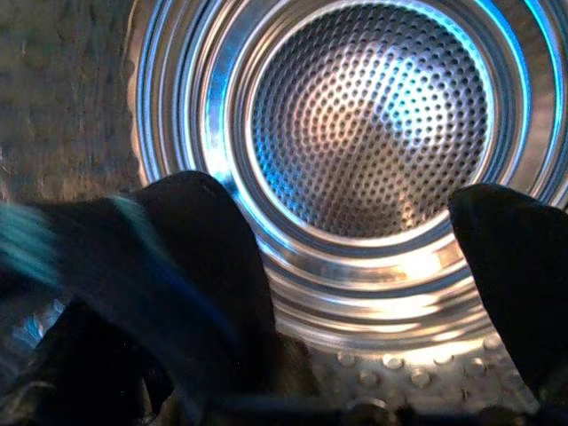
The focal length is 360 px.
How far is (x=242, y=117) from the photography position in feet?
1.636

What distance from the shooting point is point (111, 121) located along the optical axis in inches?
16.87

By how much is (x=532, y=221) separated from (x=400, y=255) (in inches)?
16.37

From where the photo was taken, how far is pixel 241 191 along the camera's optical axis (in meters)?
0.512

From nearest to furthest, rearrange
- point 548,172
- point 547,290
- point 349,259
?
1. point 547,290
2. point 548,172
3. point 349,259

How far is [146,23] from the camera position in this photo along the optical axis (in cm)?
41.2

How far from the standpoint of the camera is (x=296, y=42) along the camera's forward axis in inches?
18.28

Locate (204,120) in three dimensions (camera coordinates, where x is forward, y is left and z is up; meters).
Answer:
(0.489, 0.108, 0.121)

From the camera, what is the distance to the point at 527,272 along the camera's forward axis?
0.075 metres

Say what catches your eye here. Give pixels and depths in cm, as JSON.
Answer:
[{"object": "dark garment", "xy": [90, 356], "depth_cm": 6.4}]

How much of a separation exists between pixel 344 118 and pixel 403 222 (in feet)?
0.519

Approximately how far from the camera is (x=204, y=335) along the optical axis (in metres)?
0.069

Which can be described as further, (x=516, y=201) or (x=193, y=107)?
(x=193, y=107)

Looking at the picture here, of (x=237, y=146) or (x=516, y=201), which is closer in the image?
(x=516, y=201)

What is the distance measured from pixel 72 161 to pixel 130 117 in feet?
0.294

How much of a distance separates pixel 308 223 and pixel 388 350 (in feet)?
0.639

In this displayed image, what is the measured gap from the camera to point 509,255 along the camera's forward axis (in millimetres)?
81

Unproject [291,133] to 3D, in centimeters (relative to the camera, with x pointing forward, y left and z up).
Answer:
(49.7, -1.1, 10.5)
